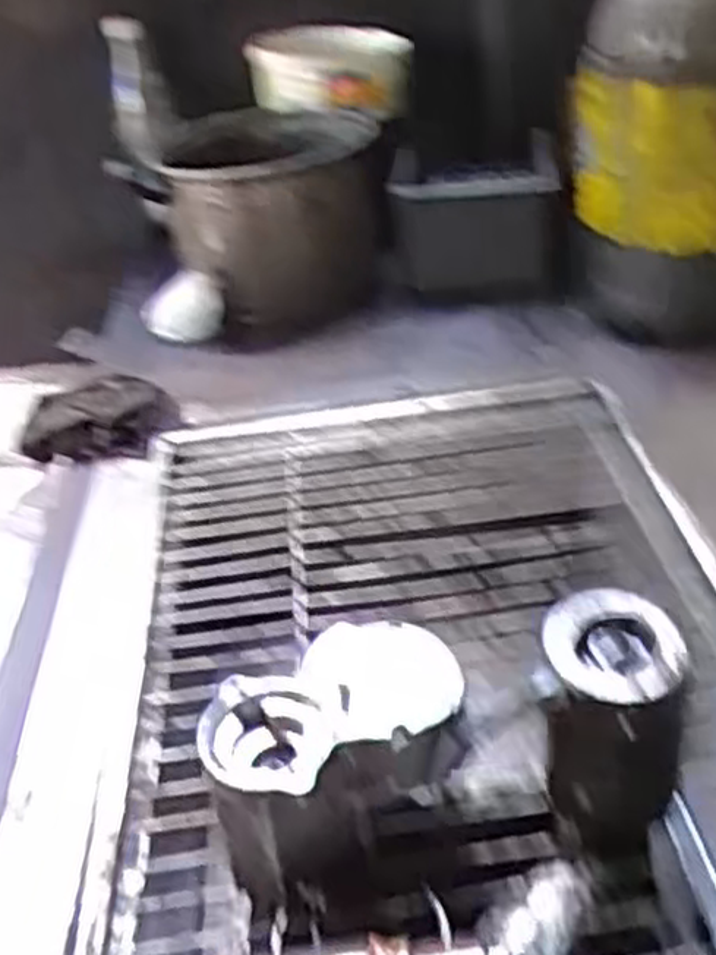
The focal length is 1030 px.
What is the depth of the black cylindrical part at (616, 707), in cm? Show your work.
Endpoints: (613, 588), (623, 855)
Actual size: about 14.7 cm
Size in the image = sqrt((623 - 613)^2 + (855 - 588)^2) = 267 px
Distance from the camera = focal length * actual size / size in the image = 1030 * 14.7 / 267 = 56.7 cm
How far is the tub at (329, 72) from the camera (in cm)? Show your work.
Endpoints: (244, 56), (410, 70)
Actual size: about 21.5 cm
Size in the image = sqrt((410 - 244)^2 + (70 - 56)^2) = 167 px
Distance from the camera = focal length * actual size / size in the image = 1030 * 21.5 / 167 = 132.6 cm
